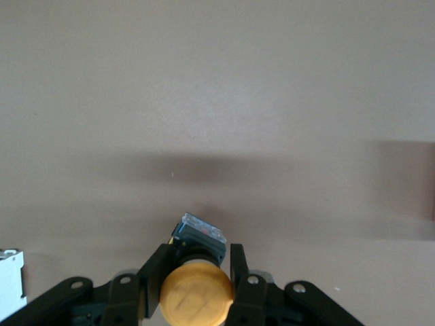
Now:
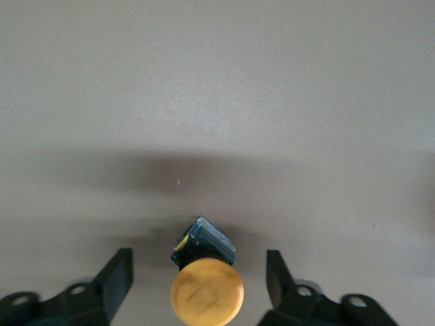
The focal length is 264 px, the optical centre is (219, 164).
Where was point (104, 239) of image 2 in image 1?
[121, 219]
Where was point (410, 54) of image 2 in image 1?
[346, 65]
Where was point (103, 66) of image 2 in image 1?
[112, 94]
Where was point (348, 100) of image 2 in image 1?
[298, 104]
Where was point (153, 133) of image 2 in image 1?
[152, 140]
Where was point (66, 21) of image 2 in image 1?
[84, 64]
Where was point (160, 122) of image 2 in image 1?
[155, 132]
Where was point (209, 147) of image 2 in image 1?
[193, 147]
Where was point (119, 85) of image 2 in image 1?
[124, 107]
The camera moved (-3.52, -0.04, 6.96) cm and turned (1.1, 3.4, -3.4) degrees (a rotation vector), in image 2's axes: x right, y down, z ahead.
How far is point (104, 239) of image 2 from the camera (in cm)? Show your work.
Same point in image 1: (121, 219)
Lens distortion: small
Without the rotation = (121, 219) rotated by (-1.1, -3.4, 3.4) degrees = (99, 219)
Disparity in y = 219 - 239 = -20 px
Pixels from centre = 219 - 164 = 55 px
Depth = (focal length * move down - pixels from centre * move ahead) / disparity = (264 * (-0.04) - 55 * 6.96) / (-20) = (-10.56 - 382.8) / (-20) = -393.36 / (-20) = 19.7 cm
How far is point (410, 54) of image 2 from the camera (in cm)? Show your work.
Same point in image 1: (346, 65)
Lens distortion: small
Without the rotation = (346, 65) rotated by (-1.1, -3.4, 3.4) degrees = (332, 80)
Disparity in x = 332 - 410 = -78 px
Pixels from centre = 332 - 219 = 113 px
Depth = (focal length * move right - pixels from centre * move ahead) / disparity = (264 * (-3.52) - 113 * 6.96) / (-78) = (-929.28 - 786.48) / (-78) = -1715.76 / (-78) = 22.0 cm
